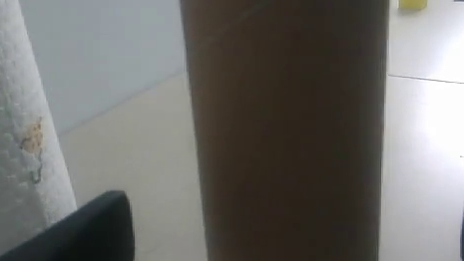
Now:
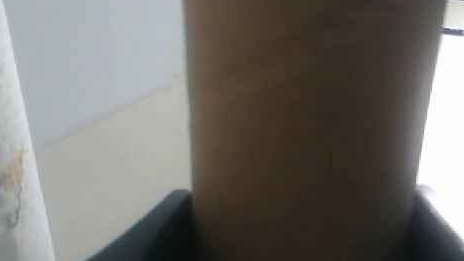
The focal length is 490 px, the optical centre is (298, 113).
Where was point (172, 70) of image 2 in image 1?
hidden
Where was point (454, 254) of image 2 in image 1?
on the gripper
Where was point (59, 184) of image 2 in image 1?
[89, 162]
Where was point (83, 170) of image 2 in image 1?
[111, 149]
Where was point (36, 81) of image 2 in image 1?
[62, 67]
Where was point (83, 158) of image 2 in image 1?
[110, 138]
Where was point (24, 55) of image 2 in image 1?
[49, 43]
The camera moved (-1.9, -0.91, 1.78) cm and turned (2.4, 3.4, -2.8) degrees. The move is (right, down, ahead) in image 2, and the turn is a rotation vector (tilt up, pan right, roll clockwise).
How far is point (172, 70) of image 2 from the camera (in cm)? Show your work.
Match in image 1: hidden, so can't triangulate
Depth ≈ 79.4 cm
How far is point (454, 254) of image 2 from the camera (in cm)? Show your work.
Match in image 1: it moves with the camera, so can't triangulate
Depth ≈ 8.5 cm
